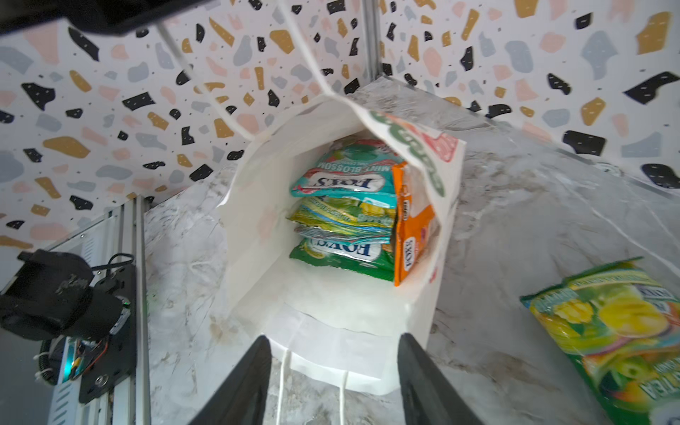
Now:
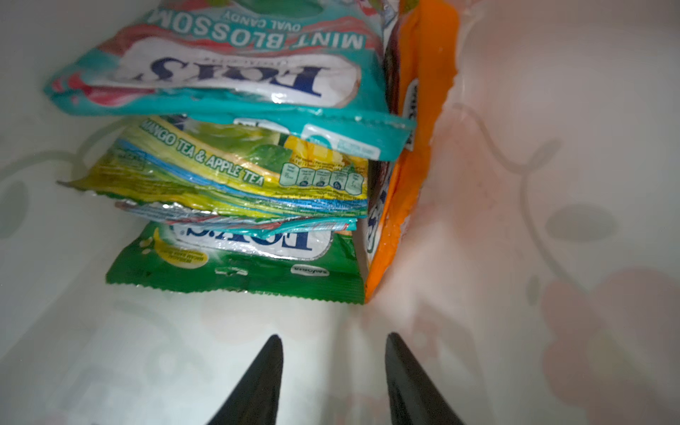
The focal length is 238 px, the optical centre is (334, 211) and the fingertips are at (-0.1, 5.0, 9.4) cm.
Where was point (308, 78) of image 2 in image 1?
[367, 182]
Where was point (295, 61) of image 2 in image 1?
[364, 177]
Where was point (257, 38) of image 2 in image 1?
[352, 169]
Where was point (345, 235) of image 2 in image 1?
[387, 251]
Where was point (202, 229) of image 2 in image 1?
[324, 242]
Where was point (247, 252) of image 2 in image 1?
[340, 254]
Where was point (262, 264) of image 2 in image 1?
[347, 260]
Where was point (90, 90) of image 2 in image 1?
[302, 189]
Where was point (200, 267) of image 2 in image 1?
[321, 258]
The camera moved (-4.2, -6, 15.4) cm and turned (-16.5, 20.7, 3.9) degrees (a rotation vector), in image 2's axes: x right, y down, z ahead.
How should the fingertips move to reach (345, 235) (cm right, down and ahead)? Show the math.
Same point in image 1: (387, 251)
Lens distortion: small
With the camera's turn undone = (387, 251) rotated by (16.5, -20.7, -3.9) degrees = (300, 180)
Shift in y = 180 - 235 = -55 px
Pixels from centre = 180 - 211 = -31 px
Depth = (focal length * move down - pixels from centre * move ahead) / shift = (238 * (-6) - (-31) * 15.4) / (-55) = (-1428 - (-477.4)) / (-55) = -950.6 / (-55) = 17.3 cm
Right of the camera = (x - centre x) * depth / focal length = (345 - 334) * 17.3 / 238 = 0.8 cm
Down from the camera = (y - centre y) * depth / focal length = (235 - 211) * 17.3 / 238 = 1.7 cm
Offset = (right, down, depth) - fingertips = (0.8, 1.7, 17.3) - (-0.1, 5.0, 9.4) = (0.9, -3.3, 7.9) cm
Would closing now pinch that exact spot? no
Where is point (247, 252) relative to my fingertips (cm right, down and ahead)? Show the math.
Same point in image 1: (340, 254)
Lens distortion: small
With the camera's turn undone = (340, 254) rotated by (16.5, -20.7, -3.9) degrees = (251, 187)
Shift in y = 187 - 252 = -65 px
Pixels from centre = 187 - 211 = -24 px
Depth = (focal length * move down - pixels from centre * move ahead) / shift = (238 * (-6) - (-24) * 15.4) / (-65) = (-1428 - (-369.6)) / (-65) = -1058.4 / (-65) = 16.3 cm
Right of the camera = (x - centre x) * depth / focal length = (247 - 334) * 16.3 / 238 = -6.0 cm
Down from the camera = (y - centre y) * depth / focal length = (252 - 211) * 16.3 / 238 = 2.8 cm
Offset = (right, down, depth) - fingertips = (-6.0, 2.8, 16.3) - (-0.1, 5.0, 9.4) = (-5.9, -2.2, 6.9) cm
Would closing now pinch that exact spot? no
